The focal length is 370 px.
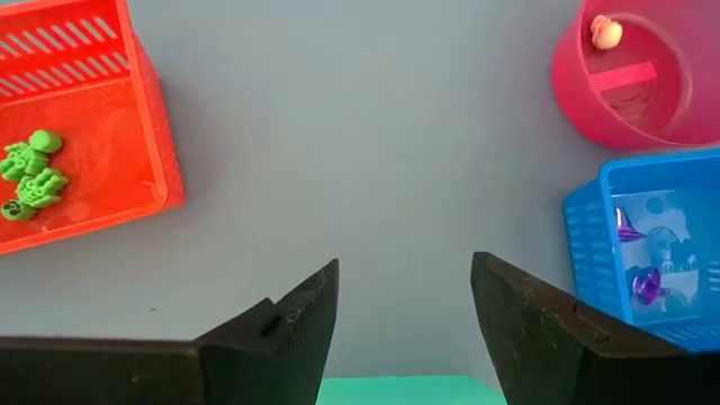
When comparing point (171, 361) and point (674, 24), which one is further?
point (674, 24)

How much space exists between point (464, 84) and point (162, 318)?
0.787ft

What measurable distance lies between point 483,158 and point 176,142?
0.643ft

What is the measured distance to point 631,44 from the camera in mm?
249

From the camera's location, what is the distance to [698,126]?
0.229m

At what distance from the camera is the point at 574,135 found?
9.54 inches

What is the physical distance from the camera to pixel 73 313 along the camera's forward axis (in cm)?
21.3

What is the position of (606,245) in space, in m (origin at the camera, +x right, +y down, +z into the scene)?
(0.125, 0.020, 0.184)

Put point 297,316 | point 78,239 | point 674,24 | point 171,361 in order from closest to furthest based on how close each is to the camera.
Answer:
1. point 171,361
2. point 297,316
3. point 78,239
4. point 674,24

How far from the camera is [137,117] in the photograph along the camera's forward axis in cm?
22.4

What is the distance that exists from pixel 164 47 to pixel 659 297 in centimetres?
35.4

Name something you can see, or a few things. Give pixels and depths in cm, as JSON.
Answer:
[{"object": "red basket", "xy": [79, 124], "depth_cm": 22.1}, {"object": "pink bowl", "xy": [630, 78], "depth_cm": 24.6}]

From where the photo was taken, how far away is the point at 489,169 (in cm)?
23.7

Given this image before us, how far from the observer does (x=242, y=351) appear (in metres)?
0.045

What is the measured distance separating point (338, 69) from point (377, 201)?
9.1 cm

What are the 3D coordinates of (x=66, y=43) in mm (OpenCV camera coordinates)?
(-159, -88, 194)

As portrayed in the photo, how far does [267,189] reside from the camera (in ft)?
0.745

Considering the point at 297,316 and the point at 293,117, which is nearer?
the point at 297,316
